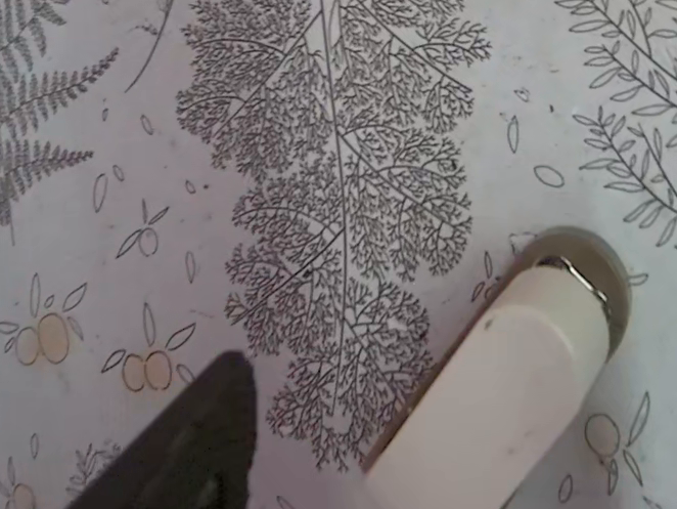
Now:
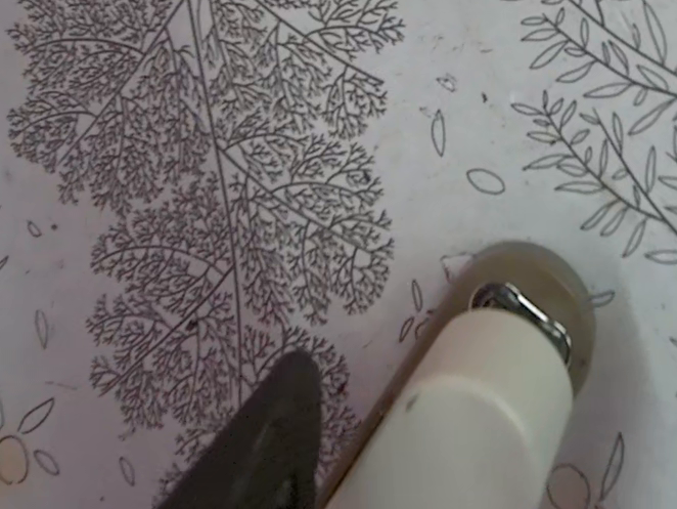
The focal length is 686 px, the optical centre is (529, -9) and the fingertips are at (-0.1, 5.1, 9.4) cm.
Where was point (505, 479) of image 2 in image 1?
[555, 390]
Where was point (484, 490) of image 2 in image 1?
[538, 396]
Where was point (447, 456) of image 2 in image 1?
[514, 365]
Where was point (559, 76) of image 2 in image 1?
[613, 95]
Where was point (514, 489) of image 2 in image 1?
[561, 398]
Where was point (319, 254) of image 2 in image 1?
[412, 224]
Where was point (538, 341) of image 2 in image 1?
[589, 298]
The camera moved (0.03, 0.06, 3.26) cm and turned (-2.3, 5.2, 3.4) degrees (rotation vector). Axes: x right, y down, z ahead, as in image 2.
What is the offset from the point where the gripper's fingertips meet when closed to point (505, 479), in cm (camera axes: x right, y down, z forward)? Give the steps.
Same point in image 1: (555, 390)
Lens distortion: small
Corrected for the turn = (555, 390) rotated by (2.3, -5.2, -3.4) degrees = (515, 353)
Disparity in y = 353 - 479 = -126 px
Pixels from centre = 353 - (-9) = 362 px
Depth = (focal length * move down - pixels from centre * move ahead) / disparity = (686 * 0.06 - 362 * 3.26) / (-126) = (41.16 - 1180.12) / (-126) = -1138.96 / (-126) = 9.0 cm
Right of the camera ≈ -0.3 cm
Down from the camera ≈ 6.0 cm
Offset = (right, down, depth) - fingertips = (-0.3, 6.0, 9.0) - (-0.1, 5.1, 9.4) = (-0.2, 0.9, -0.4) cm
Is that point where the fingertips would close? yes
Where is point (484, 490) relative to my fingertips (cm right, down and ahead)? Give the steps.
Same point in image 1: (538, 396)
Lens distortion: small
Corrected for the turn = (538, 396) rotated by (2.3, -5.2, -3.4) degrees = (499, 361)
Disparity in y = 361 - 490 = -129 px
Pixels from centre = 361 - (-9) = 370 px
Depth = (focal length * move down - pixels from centre * move ahead) / disparity = (686 * 0.06 - 370 * 3.26) / (-129) = (41.16 - 1206.2) / (-129) = -1165.04 / (-129) = 9.0 cm
Right of the camera ≈ -0.6 cm
Down from the camera ≈ 6.1 cm
Offset = (right, down, depth) - fingertips = (-0.6, 6.1, 9.0) - (-0.1, 5.1, 9.4) = (-0.5, 1.0, -0.4) cm
Is that point where the fingertips would close? yes
